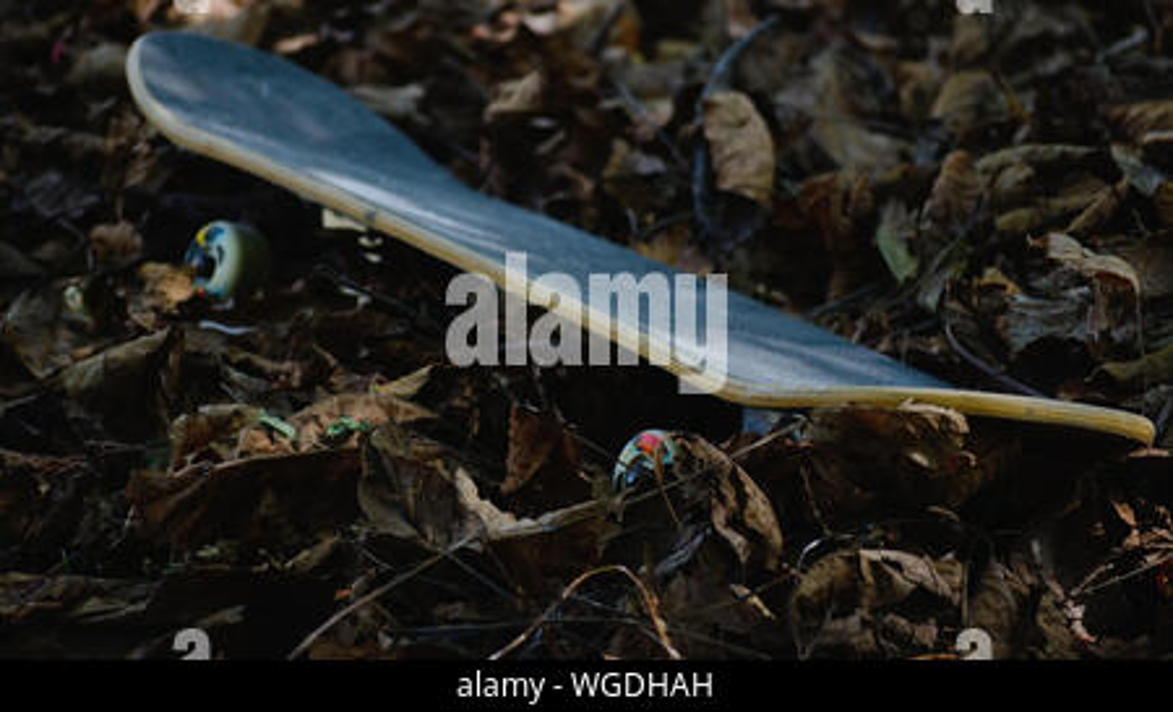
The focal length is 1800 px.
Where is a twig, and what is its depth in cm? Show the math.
Pixel: (699, 113)
Endpoints: (699, 238), (770, 16)
Apparent span = √((770 − 699)² + (238 − 16)²) = 233 px
Actual span ≈ 17.0 cm
Depth = focal length × actual span ÷ apparent span = 1800 × 17.0 ÷ 233 = 131.3 cm
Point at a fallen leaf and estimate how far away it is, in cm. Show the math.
Pixel: (738, 147)
Endpoints: (720, 92), (762, 204)
Apparent span = √((762 − 720)² + (204 − 92)²) = 120 px
Actual span ≈ 8.7 cm
Depth = focal length × actual span ÷ apparent span = 1800 × 8.7 ÷ 120 = 130.5 cm
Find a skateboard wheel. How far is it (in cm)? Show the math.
Pixel: (228, 259)
Endpoints: (188, 251), (269, 267)
Apparent span = √((269 − 188)² + (267 − 251)²) = 83 px
Actual span ≈ 5.5 cm
Depth = focal length × actual span ÷ apparent span = 1800 × 5.5 ÷ 83 = 119.3 cm
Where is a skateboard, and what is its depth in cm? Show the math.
Pixel: (488, 228)
Endpoints: (129, 71), (1145, 439)
Apparent span = √((1145 − 129)² + (439 − 71)²) = 1081 px
Actual span ≈ 72.4 cm
Depth = focal length × actual span ÷ apparent span = 1800 × 72.4 ÷ 1081 = 120.6 cm
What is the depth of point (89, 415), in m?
1.047
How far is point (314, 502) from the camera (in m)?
0.962
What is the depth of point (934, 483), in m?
0.947
